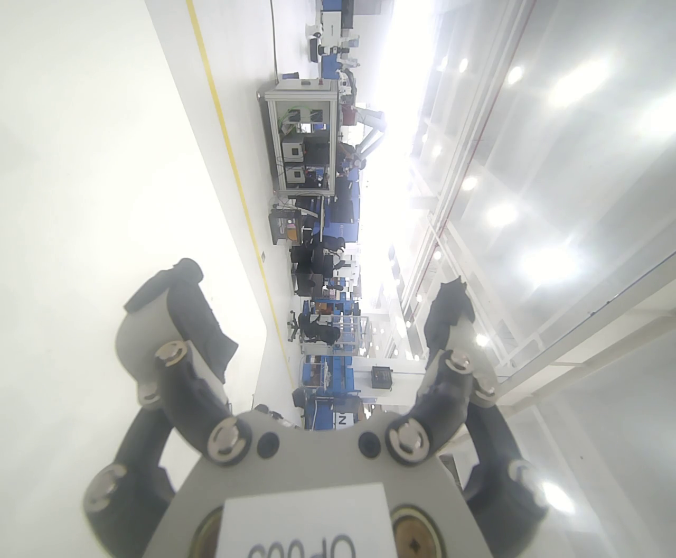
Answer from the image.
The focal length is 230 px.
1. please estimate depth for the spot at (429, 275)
Approximately 8142 millimeters.
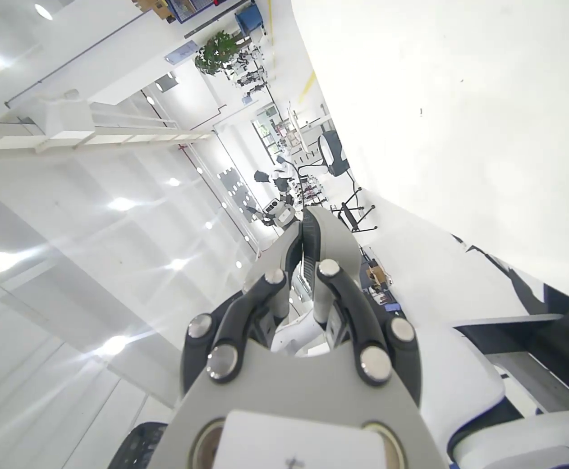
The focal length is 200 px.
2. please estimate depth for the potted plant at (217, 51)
Approximately 4207 millimeters.
